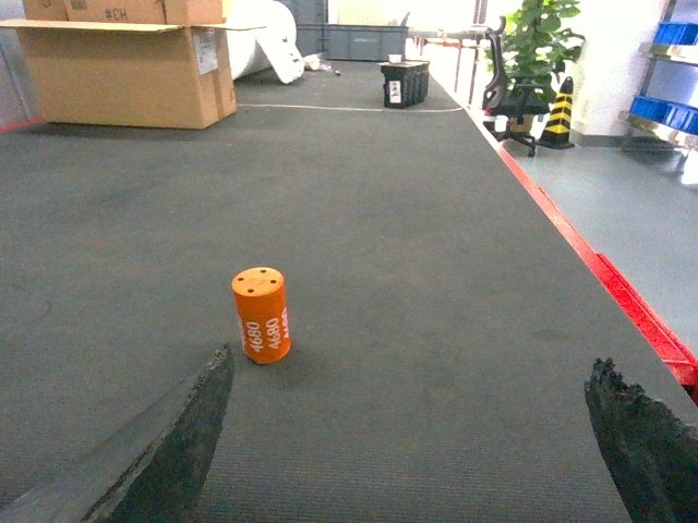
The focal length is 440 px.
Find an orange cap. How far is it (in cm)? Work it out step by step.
Pixel: (257, 288)
Edges: (255, 268), (272, 361)
Span in the image = √((272 - 255)² + (361 - 268)²) = 95 px
Physical span ≈ 8.9 cm
Distance = focal length · physical span / span in the image = 440 · 8.9 / 95 = 41.2 cm
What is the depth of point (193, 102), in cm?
114.1
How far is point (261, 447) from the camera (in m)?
0.337
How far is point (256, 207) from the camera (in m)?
0.738
